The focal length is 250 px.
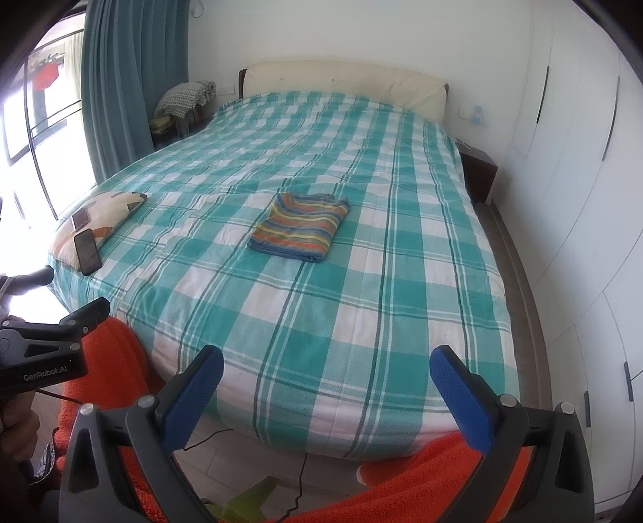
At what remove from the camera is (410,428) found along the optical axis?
1.058ft

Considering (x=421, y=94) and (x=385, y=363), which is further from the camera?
(x=421, y=94)

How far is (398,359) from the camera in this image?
1.289ft

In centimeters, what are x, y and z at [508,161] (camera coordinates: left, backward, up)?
(-151.0, -146.2, 94.3)

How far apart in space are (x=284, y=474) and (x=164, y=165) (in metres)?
1.435

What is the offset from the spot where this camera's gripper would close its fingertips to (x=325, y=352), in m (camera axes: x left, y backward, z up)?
(0.001, -0.271, -0.091)

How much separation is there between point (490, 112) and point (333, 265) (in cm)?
198.4

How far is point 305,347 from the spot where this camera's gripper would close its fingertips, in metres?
0.289

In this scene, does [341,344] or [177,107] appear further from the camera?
[177,107]

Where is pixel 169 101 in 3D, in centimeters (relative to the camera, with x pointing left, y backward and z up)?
(150.5, -158.3, 167.9)

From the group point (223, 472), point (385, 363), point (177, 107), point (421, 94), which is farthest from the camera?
point (177, 107)

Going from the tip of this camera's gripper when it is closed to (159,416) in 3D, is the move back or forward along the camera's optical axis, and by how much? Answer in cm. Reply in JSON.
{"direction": "back", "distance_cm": 7.0}

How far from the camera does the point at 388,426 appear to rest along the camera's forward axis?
0.328m

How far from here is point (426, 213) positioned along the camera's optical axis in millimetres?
686

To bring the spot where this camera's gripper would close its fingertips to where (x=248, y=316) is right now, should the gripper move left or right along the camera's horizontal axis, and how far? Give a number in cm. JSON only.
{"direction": "left", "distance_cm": 14.4}

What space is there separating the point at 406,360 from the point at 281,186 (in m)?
0.643

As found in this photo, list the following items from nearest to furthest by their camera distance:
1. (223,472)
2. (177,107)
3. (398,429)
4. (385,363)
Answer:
(398,429) < (385,363) < (223,472) < (177,107)

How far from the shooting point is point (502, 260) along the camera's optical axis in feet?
4.296

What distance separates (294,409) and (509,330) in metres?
0.472

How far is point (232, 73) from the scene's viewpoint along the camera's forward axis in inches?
65.78

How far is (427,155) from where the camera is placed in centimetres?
114.0

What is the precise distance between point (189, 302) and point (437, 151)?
144.6cm

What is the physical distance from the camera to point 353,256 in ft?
1.840

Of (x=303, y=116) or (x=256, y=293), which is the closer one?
(x=256, y=293)

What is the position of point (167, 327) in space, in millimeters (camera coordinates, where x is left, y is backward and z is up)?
(317, -417, -105)

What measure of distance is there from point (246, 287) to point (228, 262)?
0.098 metres

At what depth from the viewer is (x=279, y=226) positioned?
1.948 ft
